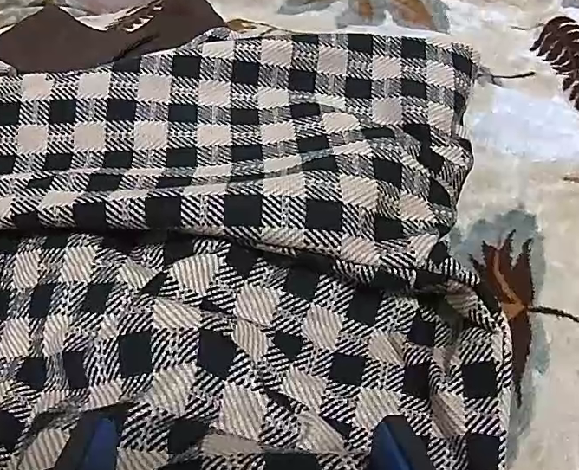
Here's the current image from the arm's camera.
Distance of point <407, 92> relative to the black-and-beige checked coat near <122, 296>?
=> Straight line: 17.0 cm.
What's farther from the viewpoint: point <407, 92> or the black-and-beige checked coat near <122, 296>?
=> Point <407, 92>, by depth.
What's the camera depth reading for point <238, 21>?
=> Point <238, 21> sits about 45.6 cm away.
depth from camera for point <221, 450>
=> 11.8 cm from the camera.
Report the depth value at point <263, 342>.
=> Maybe 17.4 cm.
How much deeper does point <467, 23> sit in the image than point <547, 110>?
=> 13.4 cm behind.
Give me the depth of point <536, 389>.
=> It's 17.7 cm away.
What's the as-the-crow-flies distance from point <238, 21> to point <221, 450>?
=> approx 41.9 cm
